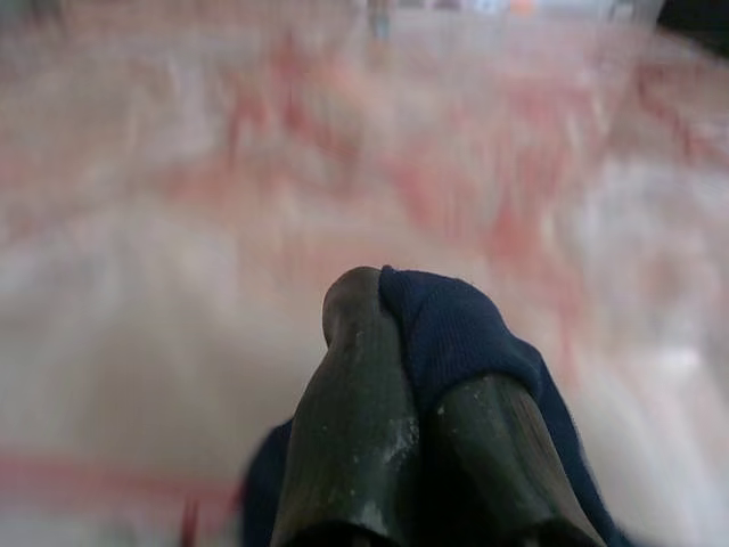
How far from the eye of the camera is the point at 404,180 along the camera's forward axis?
0.284 m

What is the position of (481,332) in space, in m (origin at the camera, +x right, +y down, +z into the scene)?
(0.017, 0.008, 0.067)

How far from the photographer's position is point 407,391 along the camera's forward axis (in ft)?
0.205

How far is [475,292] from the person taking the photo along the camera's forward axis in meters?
0.078

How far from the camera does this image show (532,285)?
225 millimetres

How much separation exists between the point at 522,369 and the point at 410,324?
17mm

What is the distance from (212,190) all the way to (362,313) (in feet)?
0.704

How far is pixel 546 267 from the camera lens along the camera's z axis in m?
0.235

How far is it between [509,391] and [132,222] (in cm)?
22.8

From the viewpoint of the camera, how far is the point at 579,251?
24.7 centimetres

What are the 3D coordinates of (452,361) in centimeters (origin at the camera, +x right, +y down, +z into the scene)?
(1.2, 1.2, 6.3)

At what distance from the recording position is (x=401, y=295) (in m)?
0.075

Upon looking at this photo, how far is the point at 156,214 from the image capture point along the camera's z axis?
0.241 meters

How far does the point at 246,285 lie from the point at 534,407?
0.166m

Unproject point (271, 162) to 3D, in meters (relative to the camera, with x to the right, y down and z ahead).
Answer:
(-0.059, -0.071, 0.289)

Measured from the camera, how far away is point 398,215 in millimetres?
258

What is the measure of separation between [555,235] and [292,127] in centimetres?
18.7
